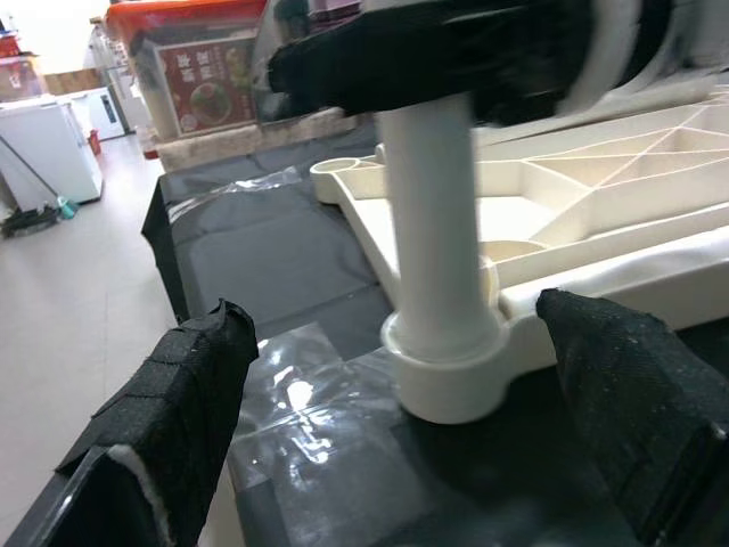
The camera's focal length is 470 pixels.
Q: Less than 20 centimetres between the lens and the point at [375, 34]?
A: Yes
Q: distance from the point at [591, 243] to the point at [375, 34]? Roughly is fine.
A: 16 centimetres
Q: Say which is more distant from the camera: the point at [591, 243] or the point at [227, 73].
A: The point at [227, 73]
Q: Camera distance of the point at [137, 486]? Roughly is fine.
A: 6 centimetres
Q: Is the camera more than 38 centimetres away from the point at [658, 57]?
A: No
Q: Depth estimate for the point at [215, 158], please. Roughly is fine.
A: 104 centimetres
